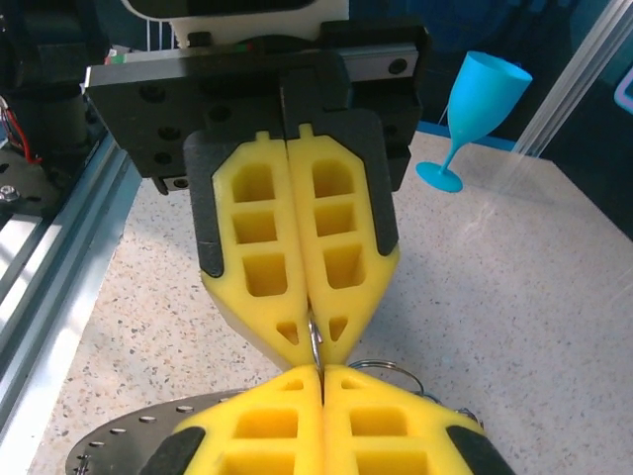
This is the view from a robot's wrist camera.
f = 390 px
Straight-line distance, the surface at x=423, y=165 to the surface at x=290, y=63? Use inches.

Just about 20.1 in.

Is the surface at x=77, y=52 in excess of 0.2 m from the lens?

yes

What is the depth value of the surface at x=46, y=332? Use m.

Depth: 0.260 m.

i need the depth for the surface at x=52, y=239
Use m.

The surface at x=52, y=239 sits about 0.311 m away.

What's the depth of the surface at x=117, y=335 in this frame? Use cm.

About 26.6 cm.

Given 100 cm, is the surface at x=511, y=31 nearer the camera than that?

yes

